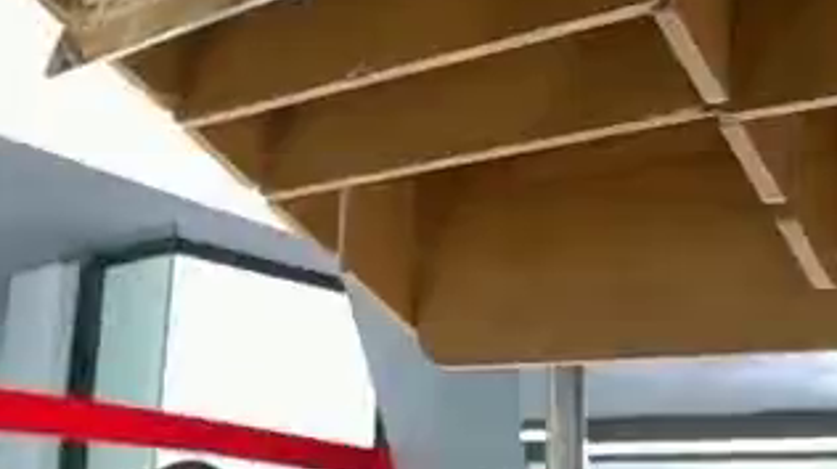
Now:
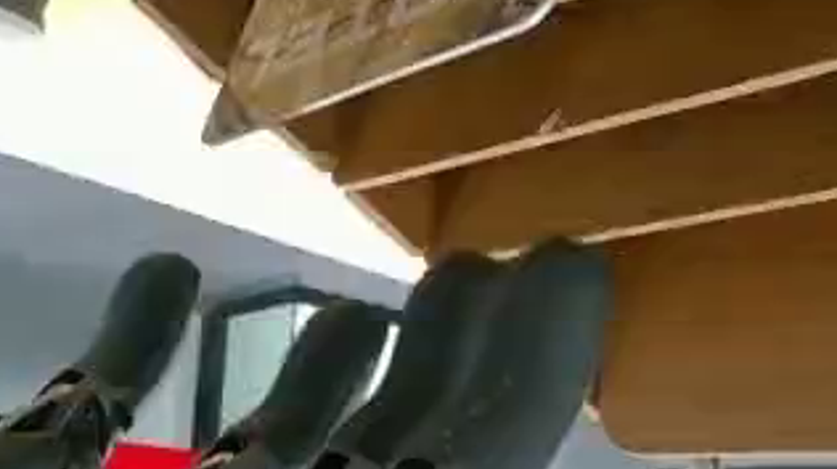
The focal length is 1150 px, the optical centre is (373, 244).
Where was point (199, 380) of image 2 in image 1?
[75, 328]
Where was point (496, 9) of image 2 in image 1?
out of view
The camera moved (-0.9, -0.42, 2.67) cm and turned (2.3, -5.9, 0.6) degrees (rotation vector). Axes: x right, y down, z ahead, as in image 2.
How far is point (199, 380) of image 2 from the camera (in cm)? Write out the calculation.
Match in image 1: (75, 328)
Lens distortion: small
With the camera's turn undone = (75, 328) rotated by (-2.3, 5.9, -0.6) degrees = (199, 375)
Disparity in y = 375 - 380 = -5 px, too small to triangulate
Depth ≈ 403.6 cm
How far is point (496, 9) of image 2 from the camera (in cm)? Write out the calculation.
Match in image 1: out of view, so can't triangulate
Depth ≈ 11.1 cm
